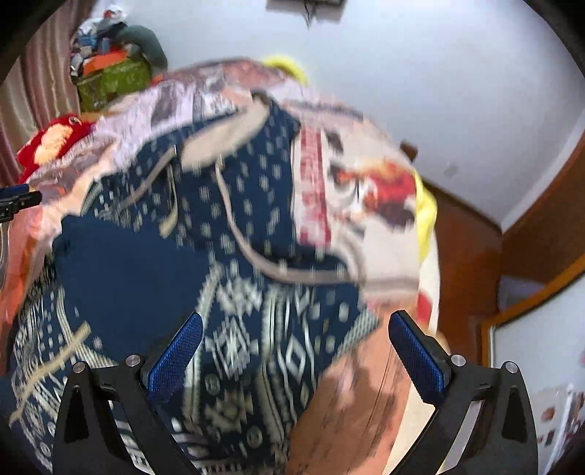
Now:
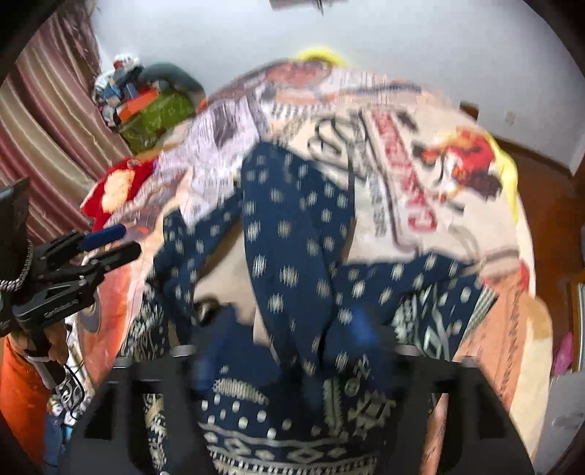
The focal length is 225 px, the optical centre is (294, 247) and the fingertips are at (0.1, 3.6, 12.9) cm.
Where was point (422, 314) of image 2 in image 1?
[297, 323]
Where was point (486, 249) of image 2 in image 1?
[378, 274]
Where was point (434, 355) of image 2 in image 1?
[297, 368]
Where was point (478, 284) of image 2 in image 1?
[361, 304]
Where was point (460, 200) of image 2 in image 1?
[364, 223]
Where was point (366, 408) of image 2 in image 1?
[225, 409]
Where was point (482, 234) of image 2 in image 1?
[378, 259]
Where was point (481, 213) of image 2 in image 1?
[383, 240]
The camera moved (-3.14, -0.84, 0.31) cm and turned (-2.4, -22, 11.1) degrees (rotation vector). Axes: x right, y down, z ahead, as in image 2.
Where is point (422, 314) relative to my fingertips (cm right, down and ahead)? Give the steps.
Match in image 1: (297, 323)
Lens distortion: too large to triangulate
Depth ≈ 15.5 cm
Right of the camera ≈ 10.4 cm
Down from the camera ≈ 5.4 cm
Offset = (right, down, depth) − fingertips = (10.4, 5.4, 15.5) − (0.1, 3.6, 12.9) = (10.3, 1.8, 2.6) cm
Between the fingers? no
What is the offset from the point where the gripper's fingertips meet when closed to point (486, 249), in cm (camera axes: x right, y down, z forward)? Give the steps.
Match in image 1: (378, 274)
Lens distortion: too large to triangulate
Depth ≈ 18.0 cm
Right of the camera ≈ 21.0 cm
Down from the camera ≈ 0.3 cm
Offset = (right, down, depth) − fingertips = (21.0, 0.3, 18.0) − (0.1, 3.6, 12.9) = (20.9, -3.3, 5.1) cm
Between the fingers? no
